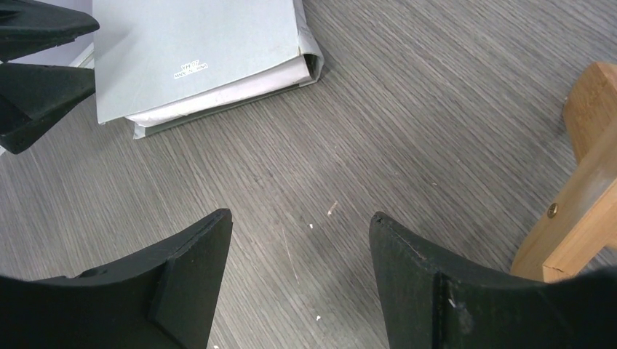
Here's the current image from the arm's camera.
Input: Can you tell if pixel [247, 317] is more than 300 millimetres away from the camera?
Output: no
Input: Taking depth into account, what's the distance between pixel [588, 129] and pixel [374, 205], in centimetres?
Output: 10.7 centimetres
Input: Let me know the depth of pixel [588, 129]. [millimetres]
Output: It's 137 millimetres away.
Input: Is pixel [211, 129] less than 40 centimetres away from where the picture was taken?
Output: yes
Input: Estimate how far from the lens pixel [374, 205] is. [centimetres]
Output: About 19.4 centimetres from the camera.
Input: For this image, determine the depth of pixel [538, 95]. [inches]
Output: It's 7.0 inches away.
